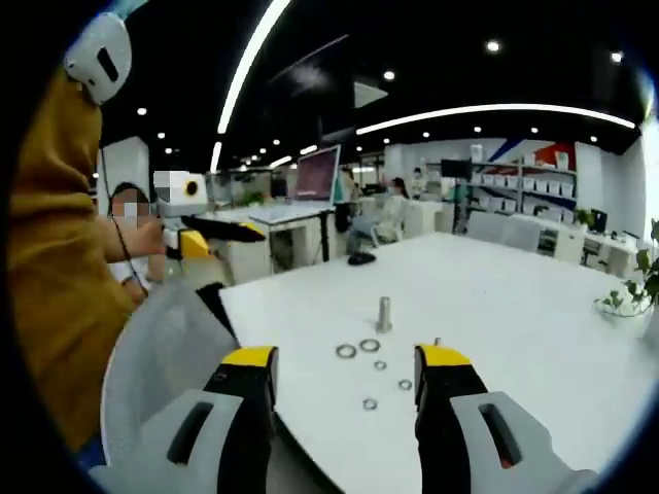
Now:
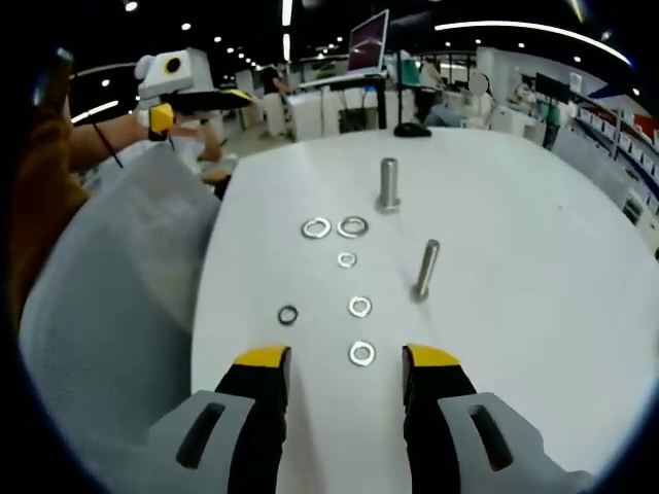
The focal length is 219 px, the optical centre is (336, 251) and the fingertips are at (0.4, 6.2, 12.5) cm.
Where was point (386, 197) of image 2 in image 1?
[383, 323]
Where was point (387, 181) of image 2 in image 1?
[384, 313]
